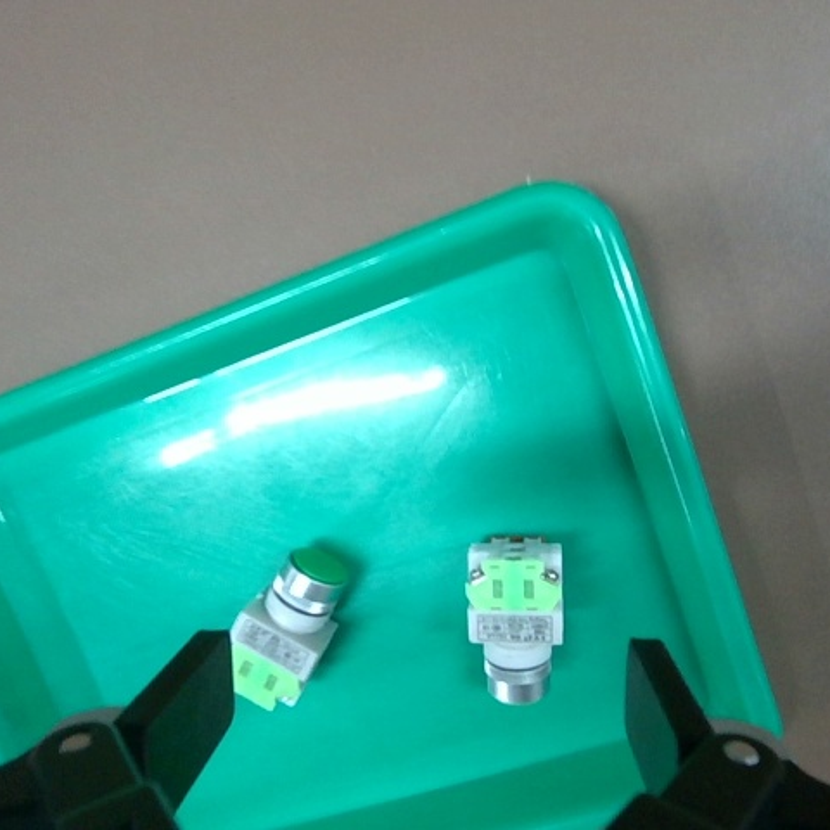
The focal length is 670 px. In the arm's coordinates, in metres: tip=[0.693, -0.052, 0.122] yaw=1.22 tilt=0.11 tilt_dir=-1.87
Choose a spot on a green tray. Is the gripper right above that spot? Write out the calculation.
Green tray: pixel (457, 384)
Going straight down, the gripper lands at: (473, 555)
Offset right in the image: about -0.007 m
Offset up in the image: about 0.067 m
Image right, in the arm's axes = (cos(yaw), sin(yaw)) = (cos(1.22), sin(1.22)) = (0.344, 0.939)
Image up, in the arm's axes = (-sin(yaw), cos(yaw)) = (-0.939, 0.344)
Move = offset right * image right + offset up * image up = -0.007 * (0.344, 0.939) + 0.067 * (-0.939, 0.344) = (-0.065, 0.016) m
Goal = tip + move = (0.693, -0.052) + (-0.065, 0.016) = (0.628, -0.036) m
Distance to move = sqrt((-0.065)^2 + 0.016^2) = 0.067 m
Lined up (within 0.02 m)? 0.067 >= 0.02, so no
